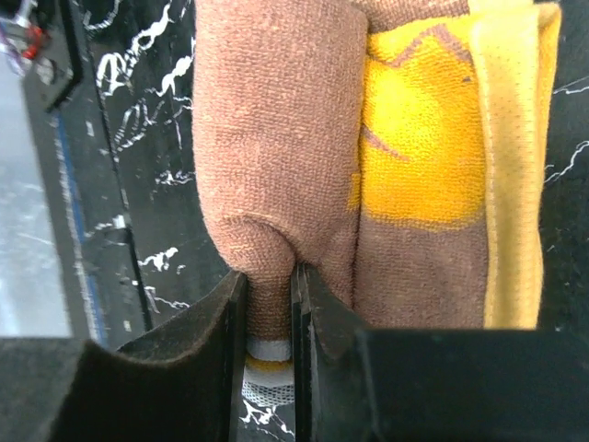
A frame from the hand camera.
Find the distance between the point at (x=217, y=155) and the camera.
around 12.5 centimeters
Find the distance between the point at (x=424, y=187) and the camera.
around 12.4 centimeters
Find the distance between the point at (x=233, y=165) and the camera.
around 12.3 centimeters
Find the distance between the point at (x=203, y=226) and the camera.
around 22.2 centimeters
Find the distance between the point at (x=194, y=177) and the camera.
around 22.5 centimeters
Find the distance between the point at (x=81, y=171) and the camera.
around 31.3 centimeters
